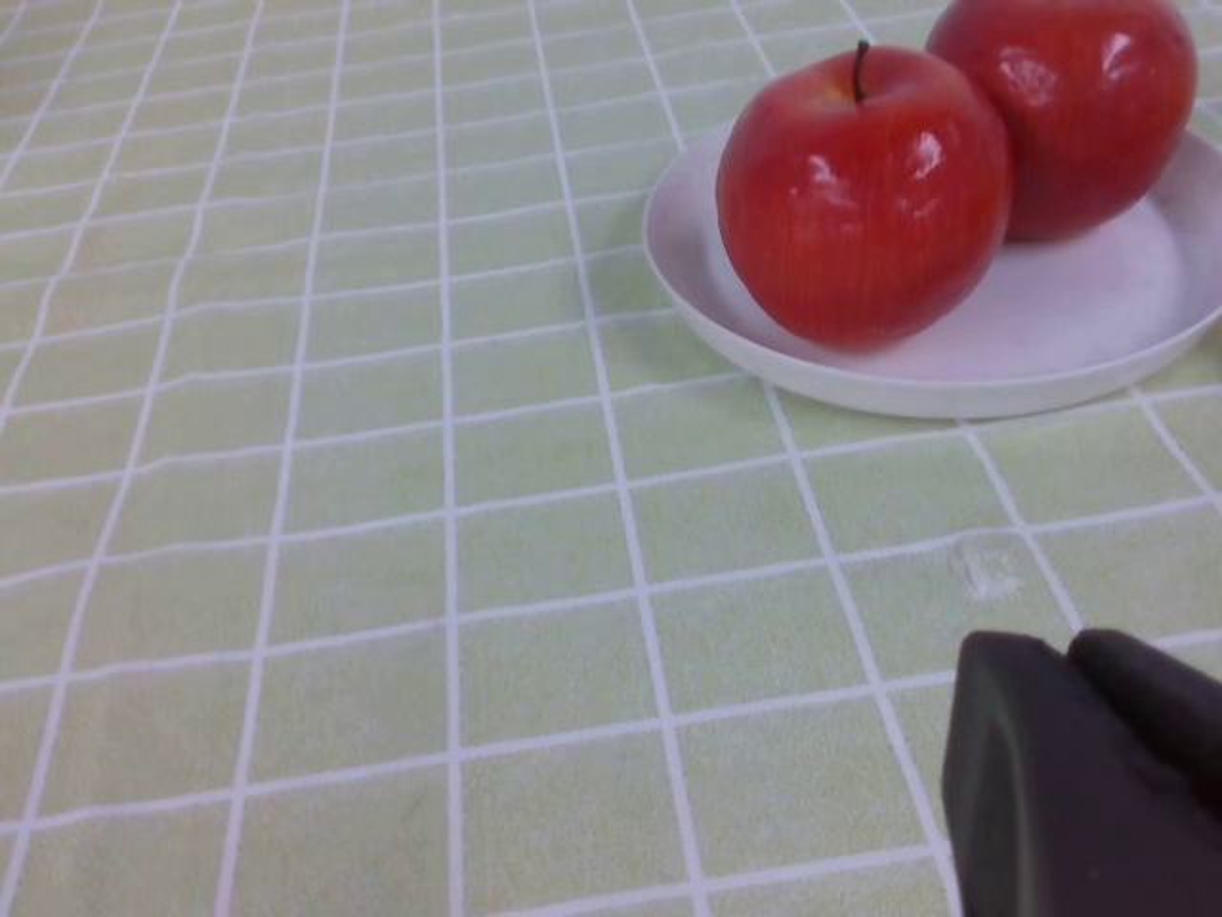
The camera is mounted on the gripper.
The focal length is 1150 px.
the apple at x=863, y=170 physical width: 3 inches
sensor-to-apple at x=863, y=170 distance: 12 inches
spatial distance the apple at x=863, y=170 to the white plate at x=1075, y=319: 4 inches
